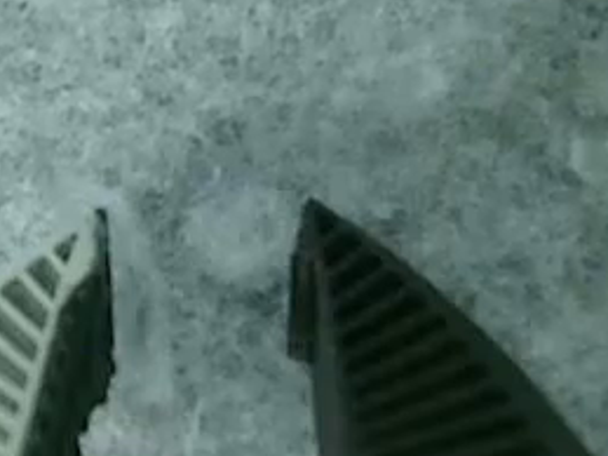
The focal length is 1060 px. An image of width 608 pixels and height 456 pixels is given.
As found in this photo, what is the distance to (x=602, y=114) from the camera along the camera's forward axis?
0.140 metres

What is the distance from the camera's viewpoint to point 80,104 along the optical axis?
134 mm

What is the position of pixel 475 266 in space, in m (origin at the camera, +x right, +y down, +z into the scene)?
(0.022, 0.005, 0.143)

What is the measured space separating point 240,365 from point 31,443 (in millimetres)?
51

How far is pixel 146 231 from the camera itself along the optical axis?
13.8 centimetres

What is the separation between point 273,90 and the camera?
13.6 centimetres

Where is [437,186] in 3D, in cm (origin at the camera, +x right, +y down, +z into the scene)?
(1.7, -0.5, 14.0)

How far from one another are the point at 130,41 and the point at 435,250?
0.048 meters

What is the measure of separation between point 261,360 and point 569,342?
41 mm

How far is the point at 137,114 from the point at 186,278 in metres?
0.023

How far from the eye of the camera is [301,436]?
0.145 metres

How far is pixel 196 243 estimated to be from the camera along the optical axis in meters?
0.139

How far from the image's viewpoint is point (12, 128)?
0.134 m

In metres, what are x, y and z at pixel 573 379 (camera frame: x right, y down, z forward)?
(0.036, 0.020, 0.147)

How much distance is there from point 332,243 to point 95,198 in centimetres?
3.5

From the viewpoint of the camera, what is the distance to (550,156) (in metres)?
0.141

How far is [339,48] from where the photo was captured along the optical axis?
13.5 cm
